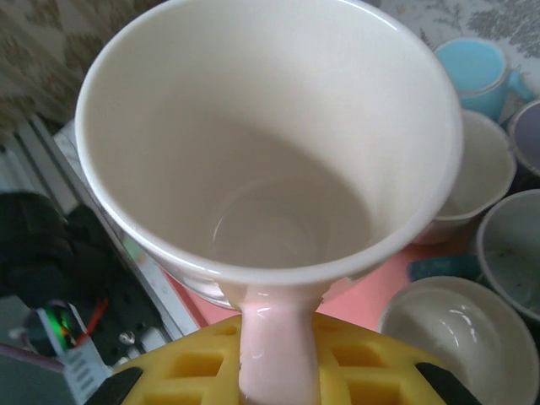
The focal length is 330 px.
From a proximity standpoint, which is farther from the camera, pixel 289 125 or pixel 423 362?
pixel 289 125

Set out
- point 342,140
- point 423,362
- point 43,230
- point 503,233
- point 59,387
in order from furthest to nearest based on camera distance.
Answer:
1. point 59,387
2. point 43,230
3. point 503,233
4. point 342,140
5. point 423,362

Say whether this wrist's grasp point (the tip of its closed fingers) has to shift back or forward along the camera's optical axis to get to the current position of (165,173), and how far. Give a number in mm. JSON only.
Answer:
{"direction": "forward", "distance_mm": 18}

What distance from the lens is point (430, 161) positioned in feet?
0.266

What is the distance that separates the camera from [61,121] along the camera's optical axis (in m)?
0.558

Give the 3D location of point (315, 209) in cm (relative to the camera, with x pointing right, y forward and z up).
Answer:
(1.9, 14.8, -0.3)

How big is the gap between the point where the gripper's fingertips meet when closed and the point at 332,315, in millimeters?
225

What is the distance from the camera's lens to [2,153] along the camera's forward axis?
0.511m

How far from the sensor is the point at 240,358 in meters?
0.064

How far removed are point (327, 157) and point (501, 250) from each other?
0.759 ft

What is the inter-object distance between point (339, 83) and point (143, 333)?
1.075 feet

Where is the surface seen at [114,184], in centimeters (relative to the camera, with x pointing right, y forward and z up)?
(-3.5, 7.2, 0.4)

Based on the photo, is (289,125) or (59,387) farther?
(59,387)

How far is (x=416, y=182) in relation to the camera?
0.280 feet

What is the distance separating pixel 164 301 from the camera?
351 millimetres

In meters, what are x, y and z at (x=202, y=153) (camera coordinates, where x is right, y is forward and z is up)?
(-0.027, 0.127, 0.019)

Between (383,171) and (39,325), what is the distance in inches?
17.35

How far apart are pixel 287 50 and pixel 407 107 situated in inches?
1.63

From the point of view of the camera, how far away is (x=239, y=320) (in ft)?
0.269

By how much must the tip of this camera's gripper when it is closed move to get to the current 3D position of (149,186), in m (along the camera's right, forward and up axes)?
(-0.039, 0.009, 0.041)

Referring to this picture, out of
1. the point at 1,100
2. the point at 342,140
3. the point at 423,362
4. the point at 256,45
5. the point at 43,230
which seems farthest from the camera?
the point at 1,100

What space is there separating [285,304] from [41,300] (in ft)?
1.037

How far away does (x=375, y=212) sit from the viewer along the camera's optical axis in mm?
112

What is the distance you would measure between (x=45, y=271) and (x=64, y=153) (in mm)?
268

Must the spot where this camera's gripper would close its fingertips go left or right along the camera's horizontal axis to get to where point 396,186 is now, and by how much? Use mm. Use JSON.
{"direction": "right", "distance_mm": 36}

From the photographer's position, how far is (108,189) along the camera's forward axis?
66 millimetres

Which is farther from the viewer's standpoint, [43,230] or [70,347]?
[70,347]
